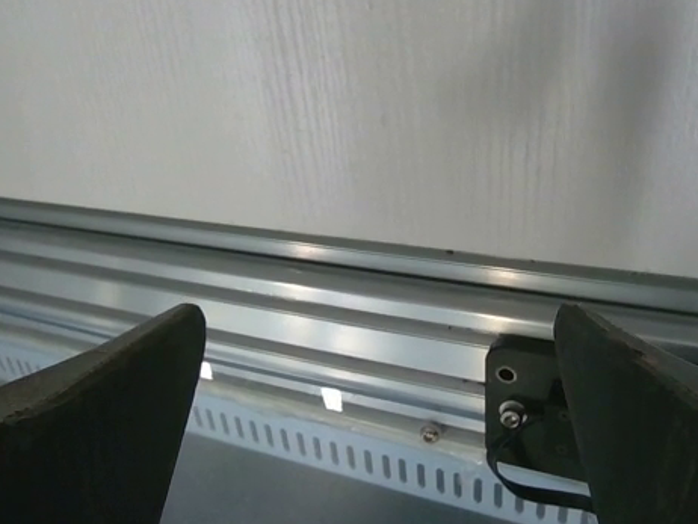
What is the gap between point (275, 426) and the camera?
0.366 metres

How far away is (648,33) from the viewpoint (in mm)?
187

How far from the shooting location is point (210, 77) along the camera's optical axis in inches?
10.74

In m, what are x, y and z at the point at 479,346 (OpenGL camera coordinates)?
(0.062, -0.040, -0.277)

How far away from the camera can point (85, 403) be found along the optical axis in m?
0.099

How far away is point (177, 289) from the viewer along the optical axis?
0.354m

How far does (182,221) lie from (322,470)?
0.562 feet

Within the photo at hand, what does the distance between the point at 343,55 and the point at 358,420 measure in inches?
7.71

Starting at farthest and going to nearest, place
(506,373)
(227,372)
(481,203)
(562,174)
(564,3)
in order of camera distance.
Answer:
(227,372) → (506,373) → (481,203) → (562,174) → (564,3)

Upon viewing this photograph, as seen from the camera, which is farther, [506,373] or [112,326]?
[112,326]

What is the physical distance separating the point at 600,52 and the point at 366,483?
10.67 inches

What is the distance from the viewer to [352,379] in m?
0.322

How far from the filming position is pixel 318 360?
0.330 metres

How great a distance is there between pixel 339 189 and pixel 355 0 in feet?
0.271

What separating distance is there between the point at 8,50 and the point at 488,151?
26.3 cm

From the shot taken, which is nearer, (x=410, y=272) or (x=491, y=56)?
(x=491, y=56)

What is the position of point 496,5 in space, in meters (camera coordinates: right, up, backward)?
(0.053, 0.092, -0.204)

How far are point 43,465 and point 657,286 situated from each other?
21.9 cm

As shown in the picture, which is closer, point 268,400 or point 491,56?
point 491,56

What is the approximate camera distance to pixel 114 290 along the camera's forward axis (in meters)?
0.377

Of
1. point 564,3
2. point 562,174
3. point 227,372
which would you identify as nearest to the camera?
point 564,3

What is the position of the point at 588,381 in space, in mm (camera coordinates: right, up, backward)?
(49, -25, -120)

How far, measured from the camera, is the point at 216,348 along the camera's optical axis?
35.9 cm
